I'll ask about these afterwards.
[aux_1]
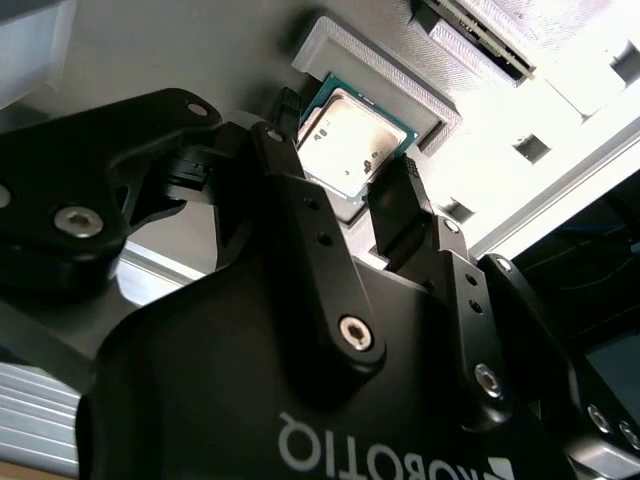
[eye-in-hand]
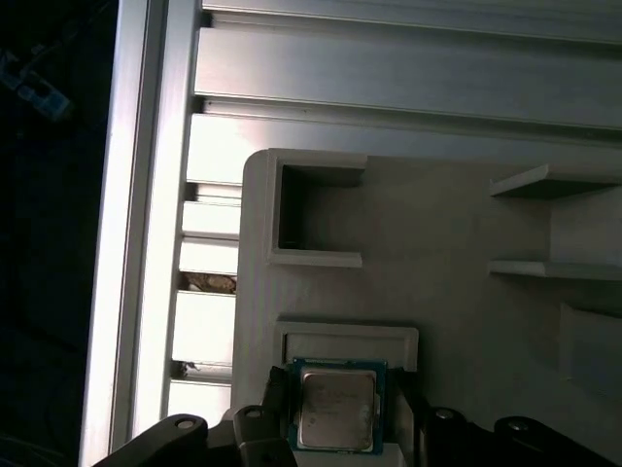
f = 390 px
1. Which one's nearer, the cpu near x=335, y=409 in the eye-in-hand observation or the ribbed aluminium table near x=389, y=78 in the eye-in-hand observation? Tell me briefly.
Looks like the cpu.
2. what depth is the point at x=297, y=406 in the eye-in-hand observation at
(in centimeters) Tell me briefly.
Somewhere near 14.8 cm.
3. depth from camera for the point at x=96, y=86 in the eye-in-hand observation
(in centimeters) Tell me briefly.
Approximately 100.9 cm.
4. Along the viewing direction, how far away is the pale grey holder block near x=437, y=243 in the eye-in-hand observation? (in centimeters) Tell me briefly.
Maybe 16.5 cm.
